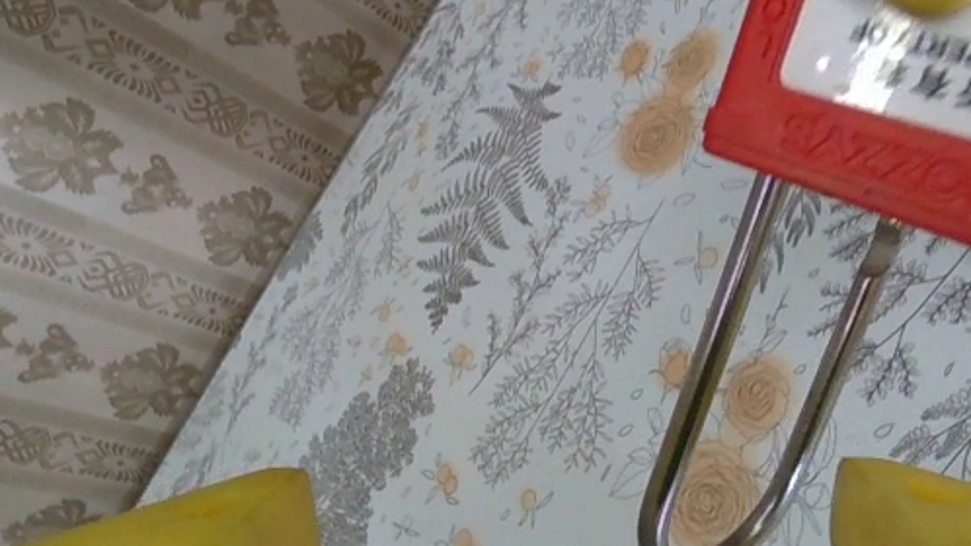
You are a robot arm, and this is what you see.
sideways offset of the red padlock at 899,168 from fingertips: right by 2.9 cm
